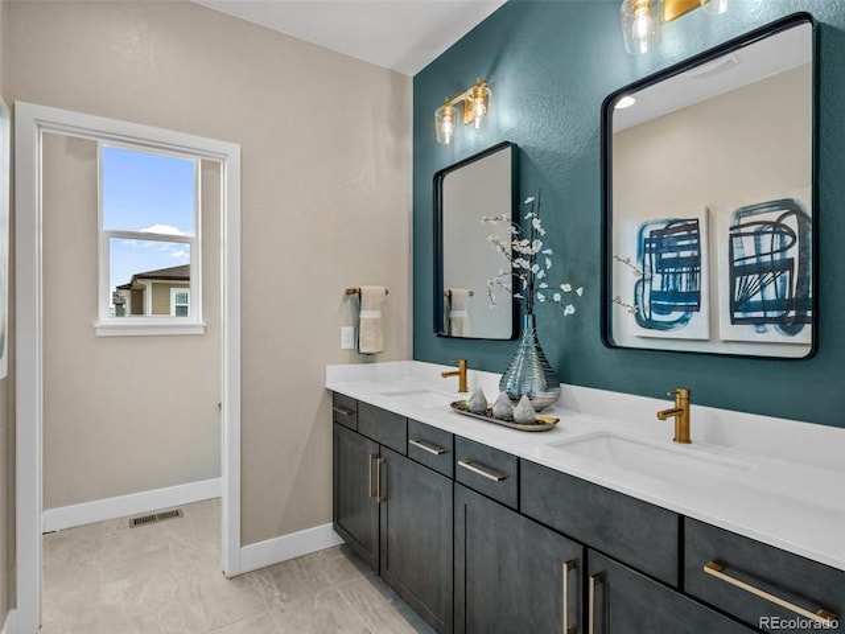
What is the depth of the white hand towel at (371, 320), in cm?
270.5
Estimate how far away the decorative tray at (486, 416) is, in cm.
169.3
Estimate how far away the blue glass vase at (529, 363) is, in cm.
190.6
